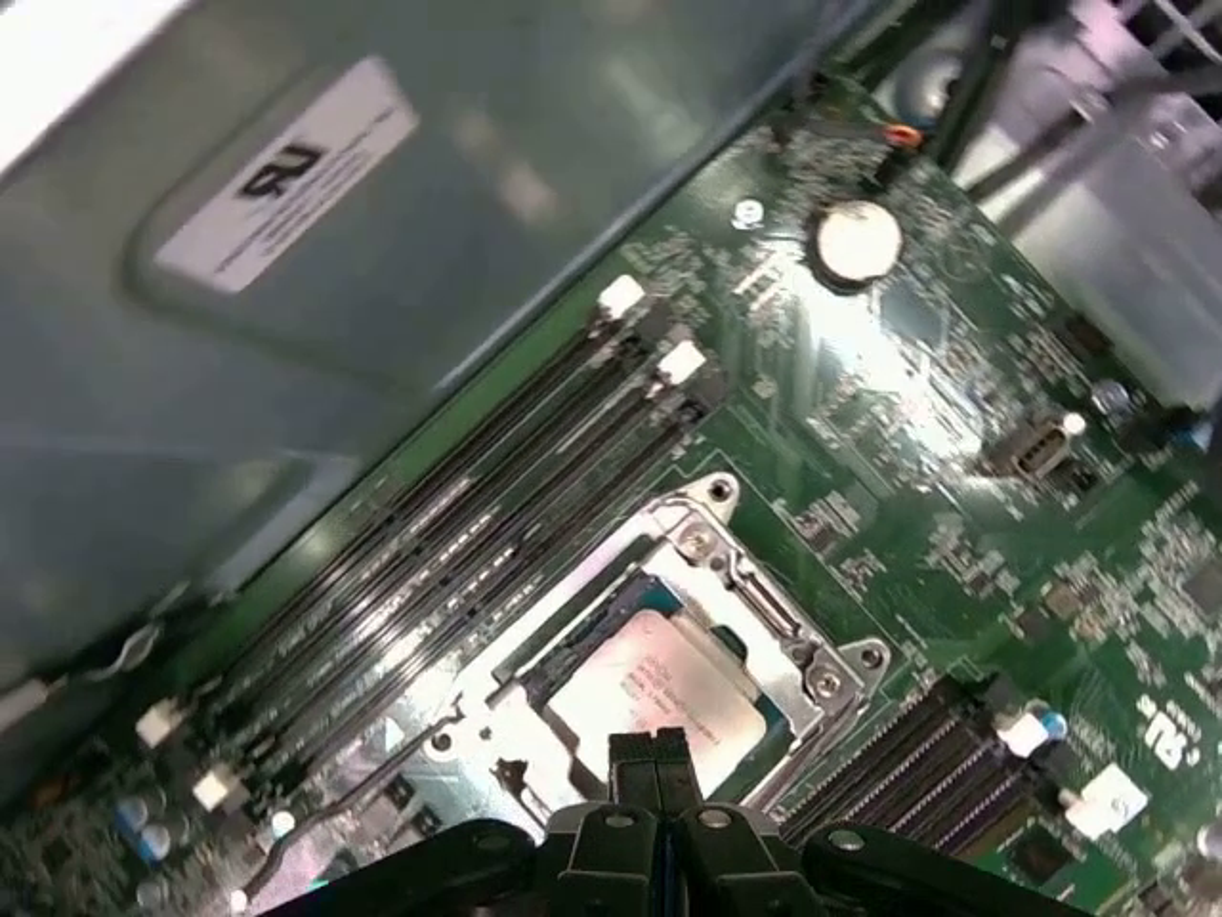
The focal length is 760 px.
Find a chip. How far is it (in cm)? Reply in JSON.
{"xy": [1037, 854], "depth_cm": 16.9}
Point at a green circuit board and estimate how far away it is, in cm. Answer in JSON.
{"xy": [1075, 583], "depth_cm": 18.7}
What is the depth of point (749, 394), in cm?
19.0
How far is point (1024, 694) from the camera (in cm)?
18.7
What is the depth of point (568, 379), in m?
0.188
